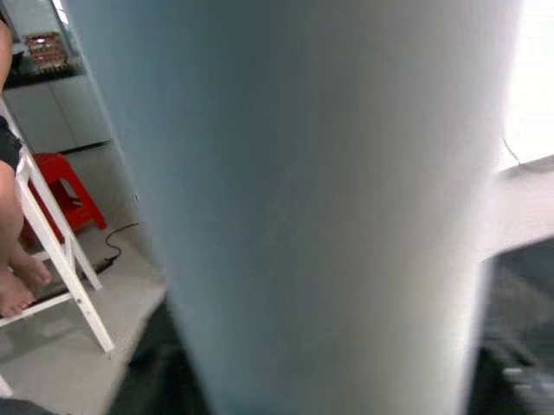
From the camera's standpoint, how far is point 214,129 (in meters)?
0.050

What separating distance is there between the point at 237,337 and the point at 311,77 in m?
0.047

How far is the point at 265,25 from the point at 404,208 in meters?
0.033

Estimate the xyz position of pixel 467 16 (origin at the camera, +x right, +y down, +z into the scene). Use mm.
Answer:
(25, -25, 46)

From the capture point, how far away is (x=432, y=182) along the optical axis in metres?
0.053

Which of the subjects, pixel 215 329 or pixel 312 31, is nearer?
pixel 312 31

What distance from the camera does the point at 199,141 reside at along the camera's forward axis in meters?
0.051

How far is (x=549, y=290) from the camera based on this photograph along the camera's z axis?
0.280m

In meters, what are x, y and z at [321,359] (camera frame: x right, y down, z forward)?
(0.008, 0.028, 0.063)

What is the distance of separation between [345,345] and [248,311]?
0.018 metres

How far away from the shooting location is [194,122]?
5.0 centimetres

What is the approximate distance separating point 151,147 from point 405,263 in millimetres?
45

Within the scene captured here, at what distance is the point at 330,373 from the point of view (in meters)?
0.064

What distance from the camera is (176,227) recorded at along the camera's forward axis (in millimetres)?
60

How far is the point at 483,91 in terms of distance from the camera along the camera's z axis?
5.1 cm

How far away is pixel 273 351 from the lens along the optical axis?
0.064m

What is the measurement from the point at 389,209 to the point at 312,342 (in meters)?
0.027

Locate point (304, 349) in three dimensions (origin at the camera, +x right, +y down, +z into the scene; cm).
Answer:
(0.5, 2.6, 6.2)

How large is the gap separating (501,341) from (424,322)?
20mm
